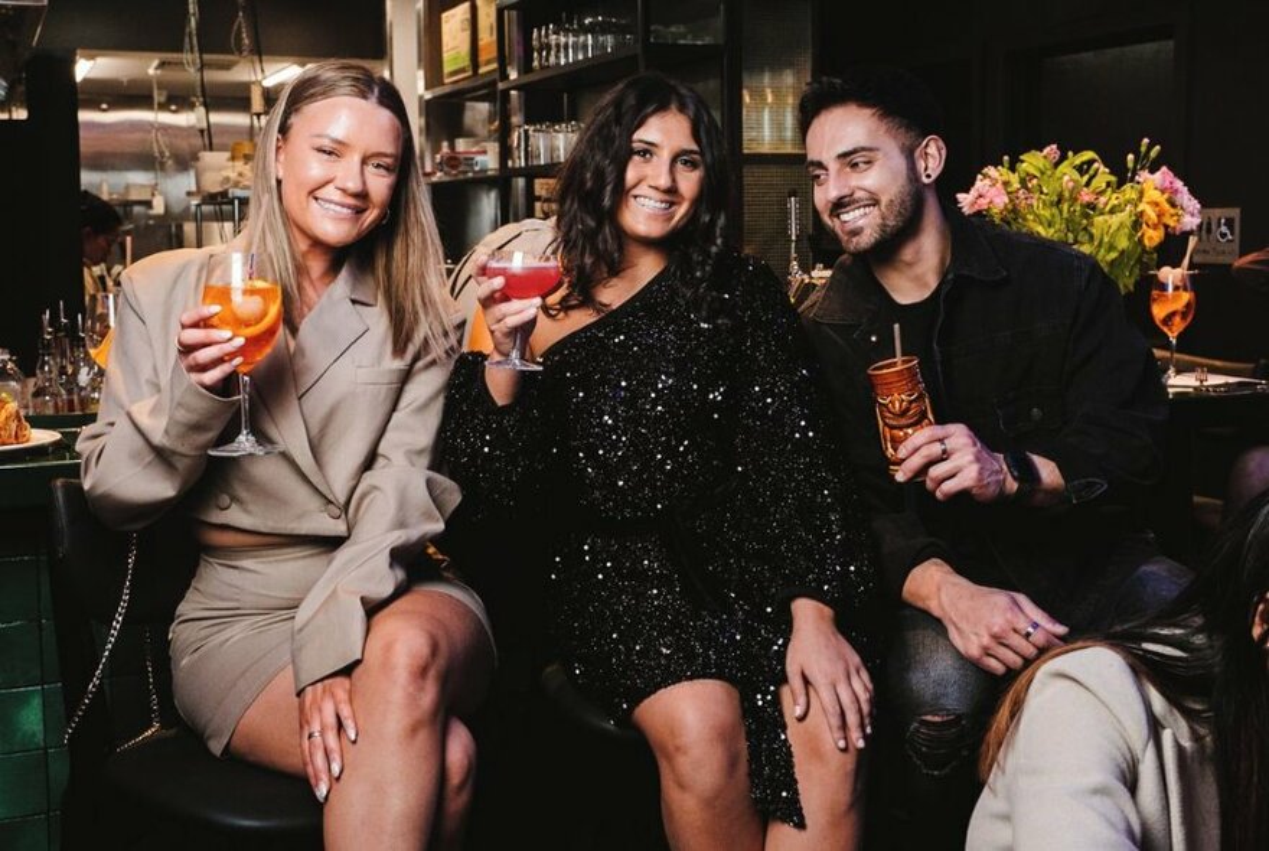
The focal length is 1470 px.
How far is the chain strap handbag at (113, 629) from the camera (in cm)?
221.7
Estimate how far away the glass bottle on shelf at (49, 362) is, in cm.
365.2
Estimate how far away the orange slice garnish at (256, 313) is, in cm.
210.4
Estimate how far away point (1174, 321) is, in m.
3.758
